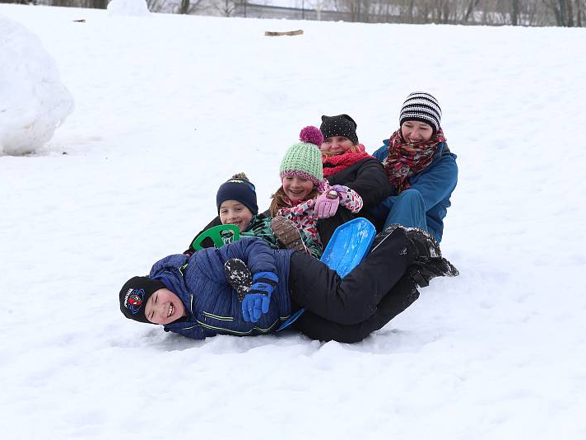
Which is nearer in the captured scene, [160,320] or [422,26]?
[160,320]

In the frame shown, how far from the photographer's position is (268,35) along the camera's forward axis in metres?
29.6

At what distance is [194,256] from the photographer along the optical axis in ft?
22.7

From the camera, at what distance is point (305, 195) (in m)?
8.12

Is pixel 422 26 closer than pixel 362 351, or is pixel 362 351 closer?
pixel 362 351

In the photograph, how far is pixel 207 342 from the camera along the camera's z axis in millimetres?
6787

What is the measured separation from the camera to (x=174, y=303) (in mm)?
6662

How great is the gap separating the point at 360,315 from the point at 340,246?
3.52 feet

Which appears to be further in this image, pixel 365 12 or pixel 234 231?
pixel 365 12

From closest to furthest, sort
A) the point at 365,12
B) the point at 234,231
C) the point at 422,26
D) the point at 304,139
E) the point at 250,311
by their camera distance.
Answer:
the point at 250,311 < the point at 234,231 < the point at 304,139 < the point at 422,26 < the point at 365,12

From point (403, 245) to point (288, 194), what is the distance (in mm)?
1377

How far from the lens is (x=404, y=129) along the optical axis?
341 inches

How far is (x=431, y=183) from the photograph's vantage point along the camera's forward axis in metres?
8.63

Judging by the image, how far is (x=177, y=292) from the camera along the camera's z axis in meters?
6.72

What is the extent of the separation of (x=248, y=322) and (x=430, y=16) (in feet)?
237

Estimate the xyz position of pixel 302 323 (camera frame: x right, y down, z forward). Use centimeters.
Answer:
(5, 55, 698)

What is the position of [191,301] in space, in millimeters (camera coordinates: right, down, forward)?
(-521, 419, 6748)

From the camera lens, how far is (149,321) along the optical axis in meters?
6.71

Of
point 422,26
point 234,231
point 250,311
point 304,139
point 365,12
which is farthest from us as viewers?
point 365,12

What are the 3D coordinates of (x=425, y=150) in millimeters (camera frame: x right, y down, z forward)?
(867, -456, 8637)

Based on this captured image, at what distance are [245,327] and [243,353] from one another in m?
0.41

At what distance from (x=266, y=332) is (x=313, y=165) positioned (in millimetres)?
1378

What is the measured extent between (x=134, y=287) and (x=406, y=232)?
1.48 metres
